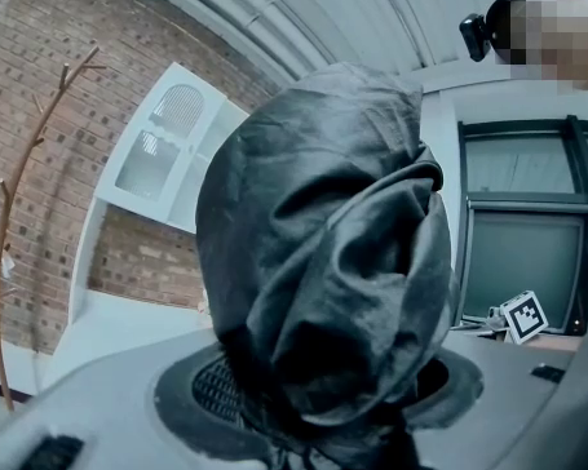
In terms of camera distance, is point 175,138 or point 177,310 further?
point 177,310

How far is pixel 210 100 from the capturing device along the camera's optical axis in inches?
30.11

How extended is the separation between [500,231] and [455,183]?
0.489 meters

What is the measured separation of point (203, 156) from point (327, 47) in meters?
1.411

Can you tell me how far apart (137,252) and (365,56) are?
2.091m

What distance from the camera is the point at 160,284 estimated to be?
3.265 ft

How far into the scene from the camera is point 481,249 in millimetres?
917

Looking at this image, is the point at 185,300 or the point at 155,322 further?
the point at 185,300

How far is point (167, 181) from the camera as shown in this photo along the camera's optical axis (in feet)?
2.338

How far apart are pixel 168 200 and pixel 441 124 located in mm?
1663

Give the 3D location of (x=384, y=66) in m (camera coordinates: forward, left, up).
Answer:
(1.187, -0.715, 1.412)

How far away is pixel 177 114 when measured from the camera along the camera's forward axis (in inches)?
27.31

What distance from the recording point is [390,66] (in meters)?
1.163

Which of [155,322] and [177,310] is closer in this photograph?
[155,322]

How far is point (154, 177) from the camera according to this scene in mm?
683

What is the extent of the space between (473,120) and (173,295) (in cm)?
246.9

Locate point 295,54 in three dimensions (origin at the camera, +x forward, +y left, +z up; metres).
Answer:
(1.044, 0.028, 1.236)

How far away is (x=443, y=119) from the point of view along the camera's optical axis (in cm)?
96.7

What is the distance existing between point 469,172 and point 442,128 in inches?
18.84

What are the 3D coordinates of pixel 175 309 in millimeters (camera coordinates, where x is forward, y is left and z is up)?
(990, 664, -413)

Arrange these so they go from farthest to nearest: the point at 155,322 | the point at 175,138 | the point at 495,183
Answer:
1. the point at 495,183
2. the point at 155,322
3. the point at 175,138

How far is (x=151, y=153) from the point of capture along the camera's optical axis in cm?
66.2

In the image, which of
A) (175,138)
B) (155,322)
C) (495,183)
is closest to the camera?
(175,138)
